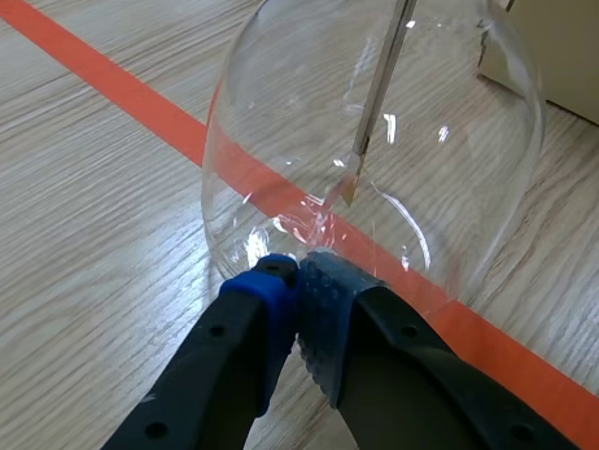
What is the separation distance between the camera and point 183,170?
21.0cm

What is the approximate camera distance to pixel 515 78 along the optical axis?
132 millimetres

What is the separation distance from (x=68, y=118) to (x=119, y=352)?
12.0 centimetres

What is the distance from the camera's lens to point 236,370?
84mm

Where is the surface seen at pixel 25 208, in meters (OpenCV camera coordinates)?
(-0.105, -0.007, 0.188)

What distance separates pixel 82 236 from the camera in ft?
0.60

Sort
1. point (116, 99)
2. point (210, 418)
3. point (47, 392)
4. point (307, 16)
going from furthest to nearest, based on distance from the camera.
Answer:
point (116, 99), point (47, 392), point (307, 16), point (210, 418)

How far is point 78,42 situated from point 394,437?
25.5cm

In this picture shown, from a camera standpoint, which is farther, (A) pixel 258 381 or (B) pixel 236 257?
(B) pixel 236 257

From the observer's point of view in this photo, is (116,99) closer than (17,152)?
No

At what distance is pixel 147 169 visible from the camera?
20.8cm

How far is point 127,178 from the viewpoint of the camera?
20.3 centimetres

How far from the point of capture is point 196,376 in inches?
3.02

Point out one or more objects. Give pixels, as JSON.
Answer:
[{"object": "thin metal rod", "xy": [384, 78]}]

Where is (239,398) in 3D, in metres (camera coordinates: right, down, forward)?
(-0.011, 0.031, 0.089)

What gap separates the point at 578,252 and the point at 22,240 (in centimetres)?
21.2

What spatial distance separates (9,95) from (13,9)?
8.0cm

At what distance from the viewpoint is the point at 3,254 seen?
17.3cm
